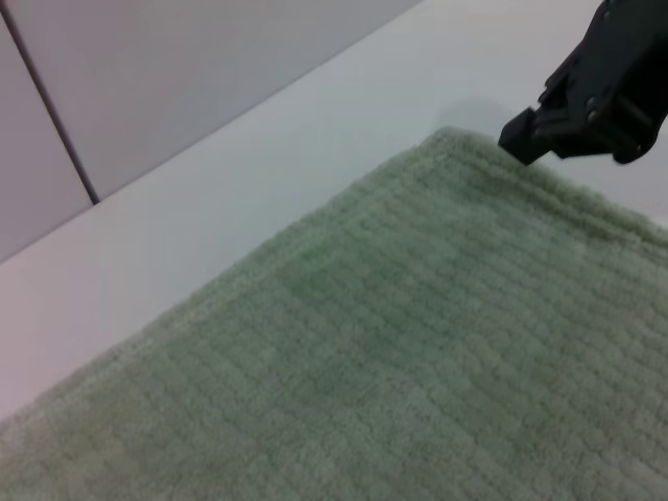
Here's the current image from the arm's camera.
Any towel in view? yes
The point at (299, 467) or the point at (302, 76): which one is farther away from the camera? the point at (302, 76)
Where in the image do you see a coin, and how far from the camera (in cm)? I don't see any coin in this image.
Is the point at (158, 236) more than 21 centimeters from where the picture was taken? yes
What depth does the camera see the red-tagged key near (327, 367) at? I don't see any red-tagged key in this image.
